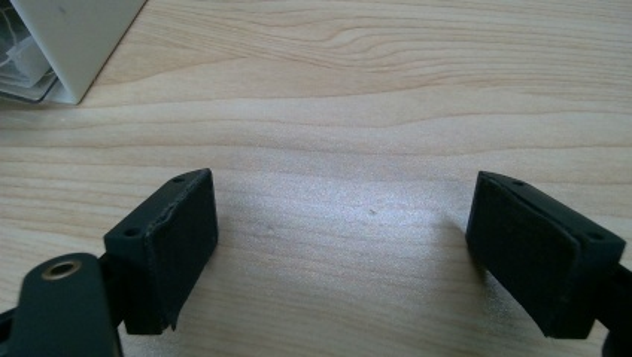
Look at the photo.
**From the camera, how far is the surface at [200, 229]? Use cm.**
8.0cm

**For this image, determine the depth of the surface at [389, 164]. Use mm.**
114mm

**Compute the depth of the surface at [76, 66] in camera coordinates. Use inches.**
4.7in

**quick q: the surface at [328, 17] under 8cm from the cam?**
no

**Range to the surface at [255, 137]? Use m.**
0.119m

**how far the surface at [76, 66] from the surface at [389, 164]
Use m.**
0.122m

